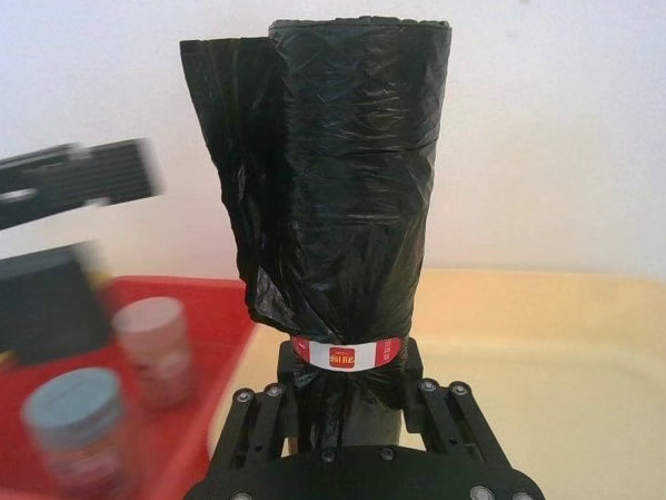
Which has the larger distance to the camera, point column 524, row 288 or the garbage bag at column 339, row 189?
point column 524, row 288
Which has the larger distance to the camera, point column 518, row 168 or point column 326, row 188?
point column 518, row 168
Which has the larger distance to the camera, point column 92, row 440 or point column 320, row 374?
point column 92, row 440
